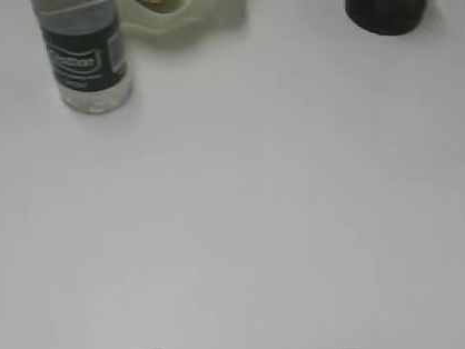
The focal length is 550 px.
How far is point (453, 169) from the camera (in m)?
0.477
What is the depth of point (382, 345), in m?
0.378
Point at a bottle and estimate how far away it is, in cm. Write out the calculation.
Location: (79, 28)
Endpoints: (51, 61), (121, 39)
Apparent span = √((121 − 51)² + (61 − 39)²) = 73 px
Actual span ≈ 5.5 cm
Distance = focal length × actual span ÷ apparent span = 550 × 5.5 ÷ 73 = 41.4 cm
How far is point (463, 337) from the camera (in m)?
0.385
